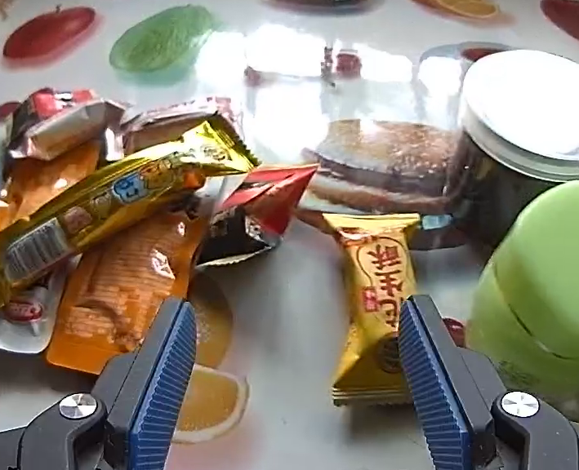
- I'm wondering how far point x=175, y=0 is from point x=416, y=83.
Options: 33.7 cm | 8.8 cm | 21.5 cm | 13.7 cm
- 21.5 cm
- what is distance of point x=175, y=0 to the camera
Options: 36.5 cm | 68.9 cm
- 36.5 cm
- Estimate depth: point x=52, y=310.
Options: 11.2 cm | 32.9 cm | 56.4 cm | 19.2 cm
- 19.2 cm
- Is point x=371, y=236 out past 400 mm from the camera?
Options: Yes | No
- No
